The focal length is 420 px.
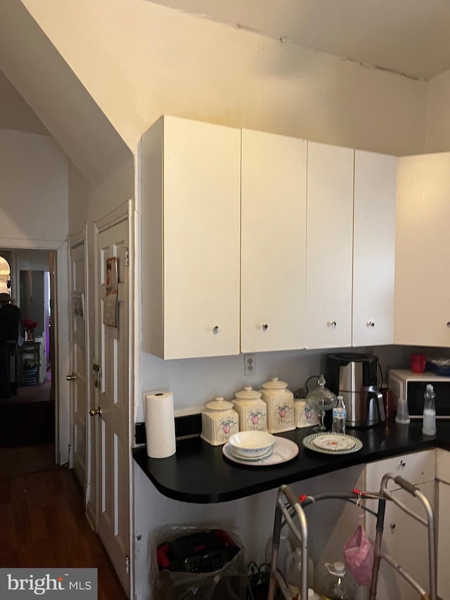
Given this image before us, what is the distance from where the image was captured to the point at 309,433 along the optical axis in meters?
2.02

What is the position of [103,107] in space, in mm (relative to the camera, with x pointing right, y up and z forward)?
(-517, 817, 1782)

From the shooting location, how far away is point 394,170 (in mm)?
2131

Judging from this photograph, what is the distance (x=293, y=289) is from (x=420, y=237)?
775 mm

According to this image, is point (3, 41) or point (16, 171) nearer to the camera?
point (3, 41)

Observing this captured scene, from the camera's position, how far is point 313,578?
2047 mm

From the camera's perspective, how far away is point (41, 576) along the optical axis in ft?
7.02

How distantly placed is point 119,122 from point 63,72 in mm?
304

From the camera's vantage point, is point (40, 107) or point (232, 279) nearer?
point (232, 279)

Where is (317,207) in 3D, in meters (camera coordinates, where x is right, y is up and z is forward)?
(0.43, 0.43, 1.94)

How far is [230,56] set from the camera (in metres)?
2.02

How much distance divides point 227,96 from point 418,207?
1101 mm

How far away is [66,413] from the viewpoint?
358cm

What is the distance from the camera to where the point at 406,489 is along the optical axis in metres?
1.37

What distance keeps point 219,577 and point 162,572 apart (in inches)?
9.3

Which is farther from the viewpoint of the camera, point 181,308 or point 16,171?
point 16,171

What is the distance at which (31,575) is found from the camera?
7.04ft

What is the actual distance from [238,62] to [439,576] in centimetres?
262

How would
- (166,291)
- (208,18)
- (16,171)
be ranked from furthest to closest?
(16,171), (208,18), (166,291)

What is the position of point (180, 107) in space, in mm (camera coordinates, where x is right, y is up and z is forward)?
(-205, 884, 1921)

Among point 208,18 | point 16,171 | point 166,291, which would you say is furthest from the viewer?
point 16,171

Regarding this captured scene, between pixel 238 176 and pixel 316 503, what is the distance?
5.39ft

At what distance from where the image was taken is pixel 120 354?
2.09 metres
